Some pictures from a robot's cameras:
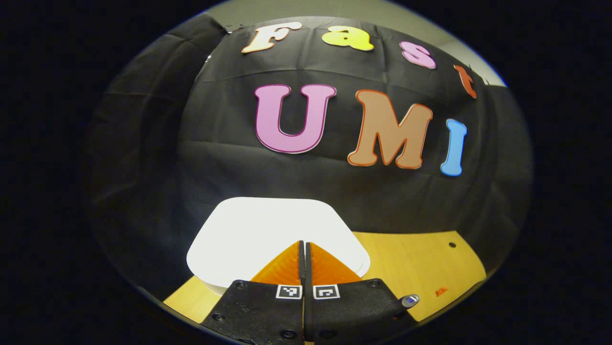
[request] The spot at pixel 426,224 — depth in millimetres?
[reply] Relative to the camera, the spot at pixel 426,224 sits at a depth of 515 mm.
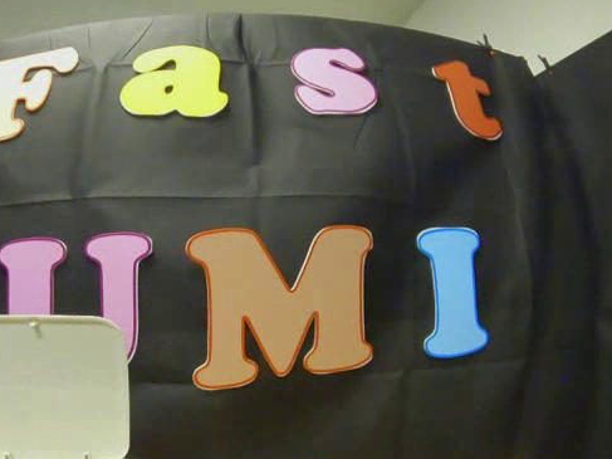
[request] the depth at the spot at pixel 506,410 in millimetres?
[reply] Measured from the camera, the spot at pixel 506,410 is 680 mm away.
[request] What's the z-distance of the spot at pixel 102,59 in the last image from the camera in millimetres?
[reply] The spot at pixel 102,59 in the last image is at a depth of 757 mm.
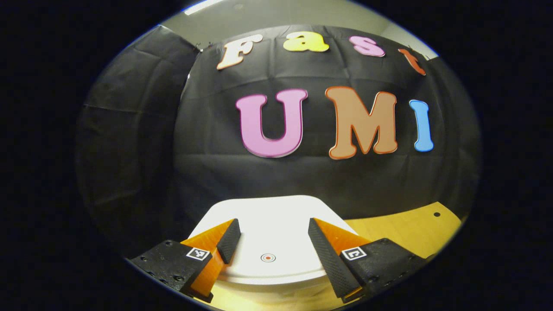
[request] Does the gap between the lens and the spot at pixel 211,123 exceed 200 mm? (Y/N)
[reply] Y.
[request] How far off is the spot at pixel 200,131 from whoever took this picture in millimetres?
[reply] The photo places the spot at pixel 200,131 at a depth of 603 mm.
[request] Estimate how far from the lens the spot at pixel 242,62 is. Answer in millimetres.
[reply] The camera is separated from the spot at pixel 242,62 by 518 mm.
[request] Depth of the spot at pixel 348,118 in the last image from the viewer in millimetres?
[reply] The distance between the camera and the spot at pixel 348,118 in the last image comes out to 415 mm.
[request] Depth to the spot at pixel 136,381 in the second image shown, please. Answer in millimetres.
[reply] Measured from the camera, the spot at pixel 136,381 in the second image shown is 566 mm away.
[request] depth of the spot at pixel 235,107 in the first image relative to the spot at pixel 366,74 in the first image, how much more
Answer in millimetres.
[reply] Measured from the camera, the spot at pixel 235,107 in the first image sits behind the spot at pixel 366,74 in the first image by 110 mm.
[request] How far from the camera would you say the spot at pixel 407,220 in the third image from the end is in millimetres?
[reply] As far as I can tell, the spot at pixel 407,220 in the third image from the end is 539 mm from the camera.
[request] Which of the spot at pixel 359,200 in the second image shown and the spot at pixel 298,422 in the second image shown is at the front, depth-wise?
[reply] Of the spot at pixel 298,422 in the second image shown and the spot at pixel 359,200 in the second image shown, the one nearer the lens is the spot at pixel 298,422 in the second image shown.
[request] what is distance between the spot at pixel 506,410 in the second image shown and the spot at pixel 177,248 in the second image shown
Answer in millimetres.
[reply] Straight-line distance, the spot at pixel 506,410 in the second image shown to the spot at pixel 177,248 in the second image shown: 756 mm.
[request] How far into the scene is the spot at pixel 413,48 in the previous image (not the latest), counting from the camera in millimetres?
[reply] Looking through the camera, the spot at pixel 413,48 in the previous image (not the latest) is about 879 mm away.
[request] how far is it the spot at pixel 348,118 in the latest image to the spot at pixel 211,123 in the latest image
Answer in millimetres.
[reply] Going straight from the spot at pixel 348,118 in the latest image to the spot at pixel 211,123 in the latest image covers 593 mm.
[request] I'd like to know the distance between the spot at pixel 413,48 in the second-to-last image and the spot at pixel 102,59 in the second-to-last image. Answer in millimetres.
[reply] Going straight from the spot at pixel 413,48 in the second-to-last image to the spot at pixel 102,59 in the second-to-last image covers 739 mm.
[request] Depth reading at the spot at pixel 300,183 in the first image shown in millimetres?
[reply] Seen from the camera, the spot at pixel 300,183 in the first image shown lies at a depth of 565 mm.
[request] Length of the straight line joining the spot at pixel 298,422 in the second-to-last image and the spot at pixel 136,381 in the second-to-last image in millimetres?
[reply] The vector from the spot at pixel 298,422 in the second-to-last image to the spot at pixel 136,381 in the second-to-last image has a length of 293 mm.
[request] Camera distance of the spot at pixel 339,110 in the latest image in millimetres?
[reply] The z-distance from the camera to the spot at pixel 339,110 in the latest image is 413 mm.
